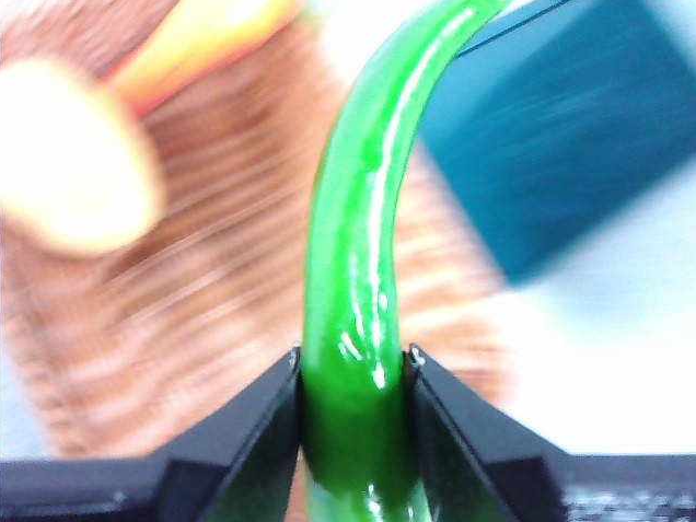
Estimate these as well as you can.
### What depth does the camera see the spot at pixel (x=36, y=124) at?
8.5 in

### Pick the nearer of the pepper @ (x=359, y=282) and the spot at pixel (x=609, y=224).
The pepper @ (x=359, y=282)

### Tell me if the spot at pixel (x=636, y=292) is nearer to the camera than 31 in. Reply YES or NO.
YES

### Estimate the distance between the camera and the spot at pixel (x=628, y=138).
13.5 in

### Is the spot at pixel (x=109, y=57) located more distant from the camera compared to the spot at pixel (x=440, y=463)? Reply YES or NO.
YES

### So how far away from us is the spot at pixel (x=130, y=91) in this picture?
10.1 in

### Based on this photo, what's the distance between the spot at pixel (x=130, y=91) and the pepper @ (x=359, y=282)?
8.1 in

